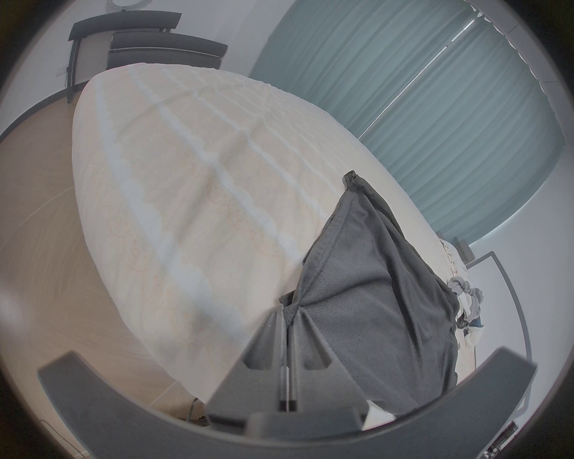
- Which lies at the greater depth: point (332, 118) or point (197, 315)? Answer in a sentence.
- Of point (332, 118) and point (197, 315), the more distant from the viewpoint is point (332, 118).
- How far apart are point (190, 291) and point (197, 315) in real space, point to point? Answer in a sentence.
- distance from point (190, 291) to point (197, 315) is roughly 15 mm
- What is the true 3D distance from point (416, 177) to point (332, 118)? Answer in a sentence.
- The estimated distance from point (332, 118) to point (416, 177) is 997 mm.
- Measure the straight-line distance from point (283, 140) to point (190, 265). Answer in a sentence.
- Measured in 3D, the distance from point (283, 140) to point (190, 265) is 237 mm.
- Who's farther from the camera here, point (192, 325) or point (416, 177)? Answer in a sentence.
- Comparing point (416, 177) and point (192, 325), the more distant object is point (416, 177).
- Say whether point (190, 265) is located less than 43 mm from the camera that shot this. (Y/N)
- N
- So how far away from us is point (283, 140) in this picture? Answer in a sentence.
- Point (283, 140) lies at roughly 239 mm from the camera.
